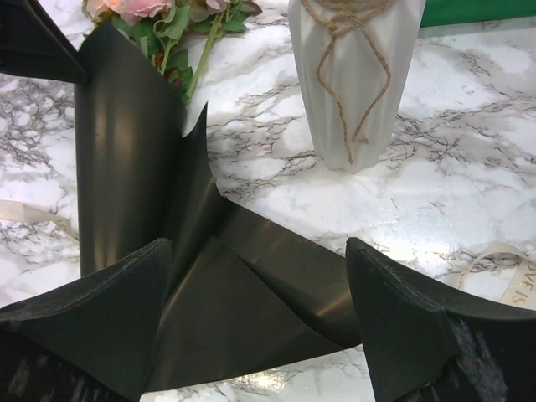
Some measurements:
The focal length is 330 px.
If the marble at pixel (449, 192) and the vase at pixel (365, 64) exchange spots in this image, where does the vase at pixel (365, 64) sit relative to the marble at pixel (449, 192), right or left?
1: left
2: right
2

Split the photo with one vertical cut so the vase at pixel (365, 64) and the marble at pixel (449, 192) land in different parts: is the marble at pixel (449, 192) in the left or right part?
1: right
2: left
1

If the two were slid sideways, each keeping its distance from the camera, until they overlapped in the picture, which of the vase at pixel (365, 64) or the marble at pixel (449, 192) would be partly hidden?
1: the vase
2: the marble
2

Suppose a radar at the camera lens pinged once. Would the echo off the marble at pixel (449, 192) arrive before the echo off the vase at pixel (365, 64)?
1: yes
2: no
2

